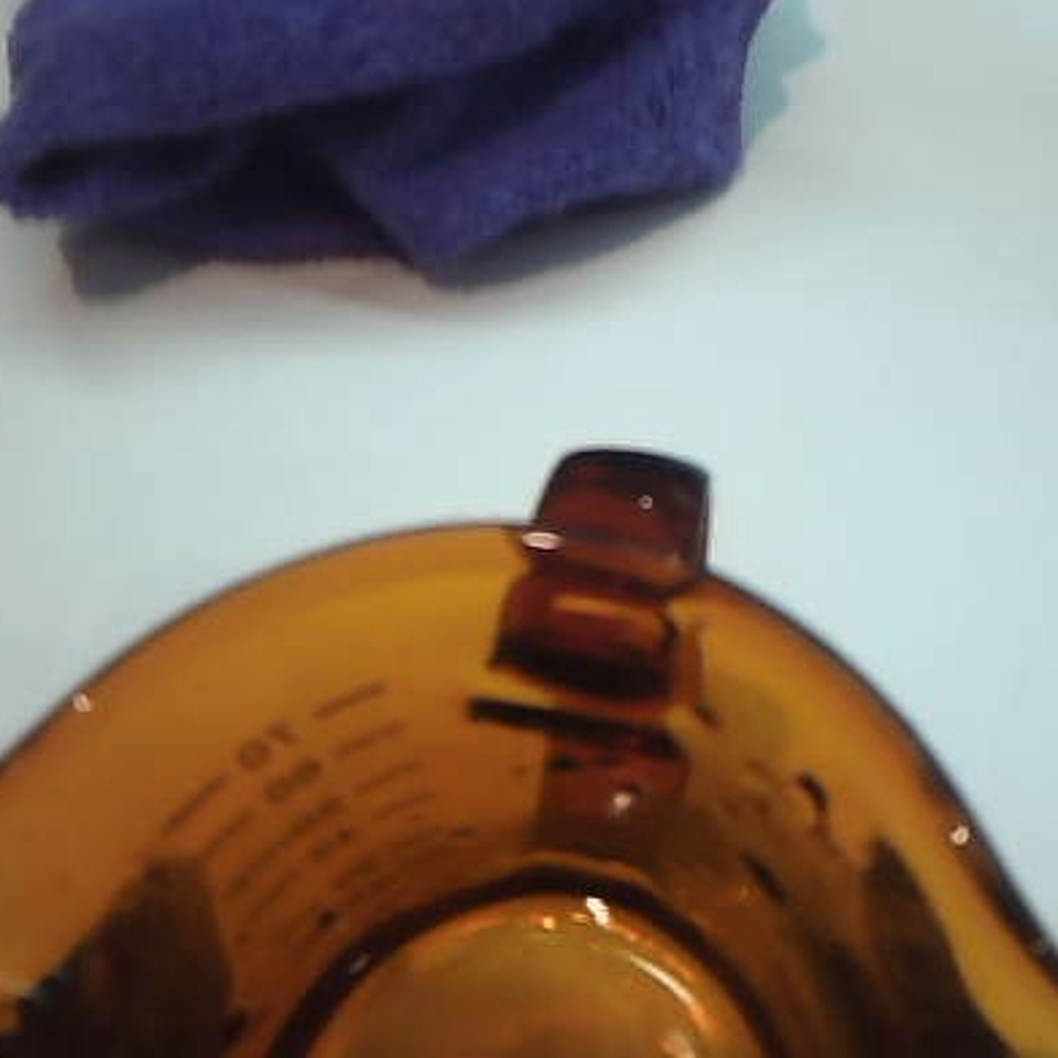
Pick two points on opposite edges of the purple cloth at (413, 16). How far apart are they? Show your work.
Real size ~ 12.3 cm
Opposite edges: (20, 16), (761, 16)
Size in pixels = 761 - 20 = 741 px
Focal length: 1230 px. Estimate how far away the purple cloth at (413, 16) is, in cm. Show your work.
Distance = focal length * real size / size in pixels = 1230 * 12.3 / 741 = 20.4 cm
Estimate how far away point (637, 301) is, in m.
0.212
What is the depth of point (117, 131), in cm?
18.4
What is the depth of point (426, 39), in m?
0.187
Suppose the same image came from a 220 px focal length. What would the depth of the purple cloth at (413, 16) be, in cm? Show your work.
Distance = focal length * real size / size in pixels = 220 * 12.3 / 741 = 3.7 cm
